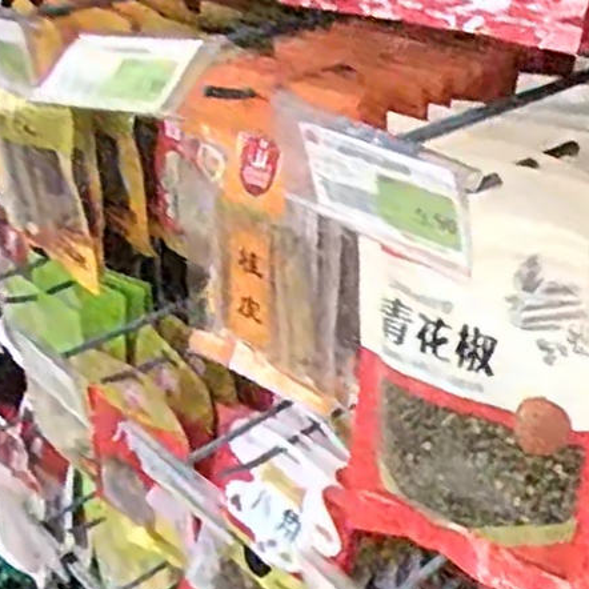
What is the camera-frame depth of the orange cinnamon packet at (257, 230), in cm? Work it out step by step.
Opposite edges: (264, 57), (278, 395)
Physical size across the line of sight ≈ 19.0 cm
Apparent size = √((278 − 264)² + (395 − 57)²) = 338 px
Focal length ≈ 950 px
Depth = focal length × physical size ÷ apparent size = 950 × 19.0 ÷ 338 = 53.4 cm
